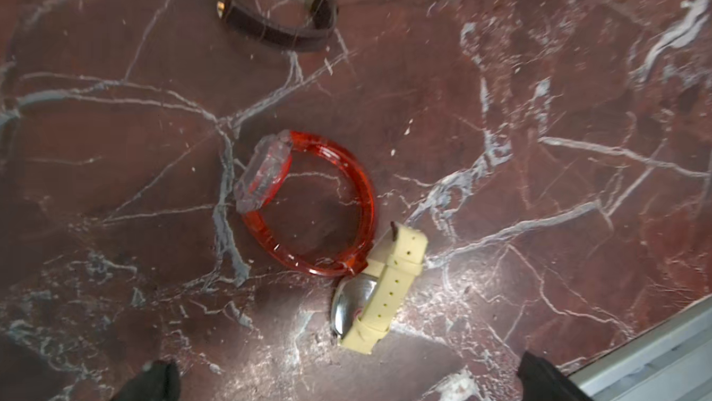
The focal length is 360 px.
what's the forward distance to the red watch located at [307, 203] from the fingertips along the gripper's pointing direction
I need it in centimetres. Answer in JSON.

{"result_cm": 11.0}

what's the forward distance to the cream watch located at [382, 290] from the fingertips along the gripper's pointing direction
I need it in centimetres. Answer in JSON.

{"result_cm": 6.3}

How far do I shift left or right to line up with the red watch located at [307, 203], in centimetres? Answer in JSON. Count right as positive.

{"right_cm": -2.2}

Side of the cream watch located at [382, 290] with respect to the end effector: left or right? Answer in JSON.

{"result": "right"}

